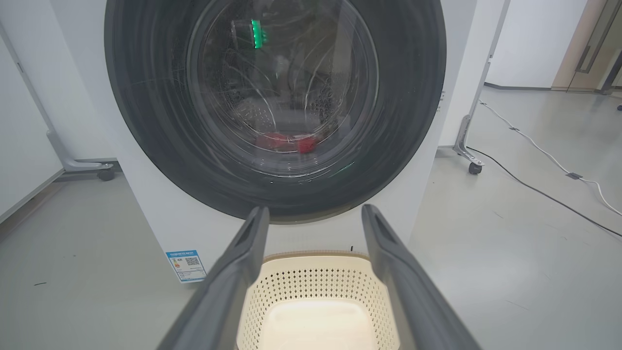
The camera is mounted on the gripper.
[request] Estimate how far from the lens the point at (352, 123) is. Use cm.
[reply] ~42.5 cm
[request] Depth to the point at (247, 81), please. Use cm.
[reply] ~39.8 cm
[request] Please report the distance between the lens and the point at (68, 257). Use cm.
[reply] ~64.4 cm
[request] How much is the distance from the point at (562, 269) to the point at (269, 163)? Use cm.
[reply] ~85.6 cm
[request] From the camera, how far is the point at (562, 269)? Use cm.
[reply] ~63.6 cm
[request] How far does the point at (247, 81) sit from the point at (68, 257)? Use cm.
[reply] ~74.1 cm
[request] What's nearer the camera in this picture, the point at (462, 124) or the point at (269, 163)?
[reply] the point at (269, 163)
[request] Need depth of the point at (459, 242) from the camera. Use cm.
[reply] ~72.1 cm
